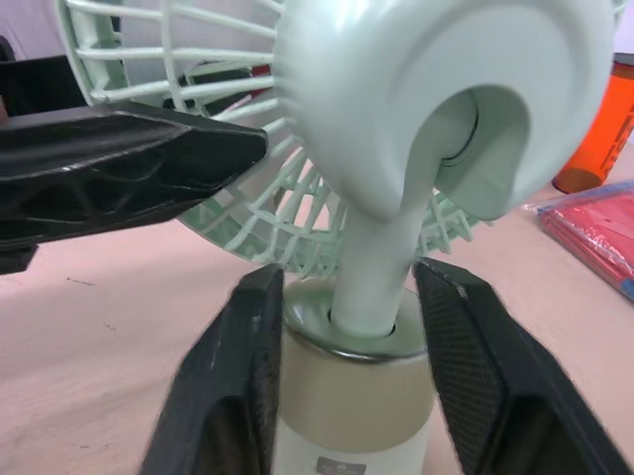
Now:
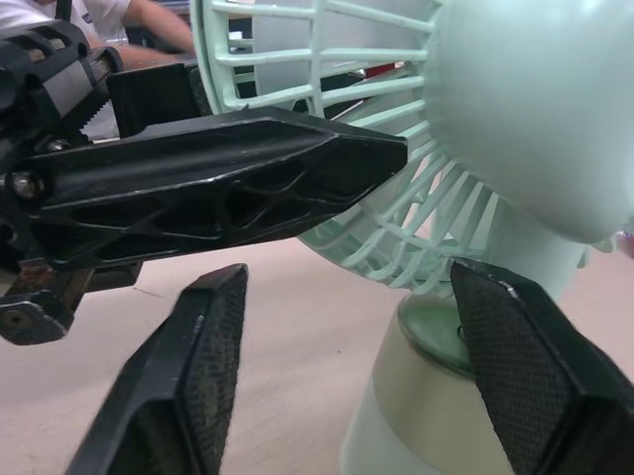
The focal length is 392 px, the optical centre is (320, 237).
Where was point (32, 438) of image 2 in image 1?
out of view
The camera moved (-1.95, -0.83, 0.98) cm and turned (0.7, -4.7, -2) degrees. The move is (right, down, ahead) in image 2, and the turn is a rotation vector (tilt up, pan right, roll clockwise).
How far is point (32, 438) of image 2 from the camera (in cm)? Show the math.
Same point in image 1: out of view, so can't triangulate
Estimated depth ≈ 22.3 cm
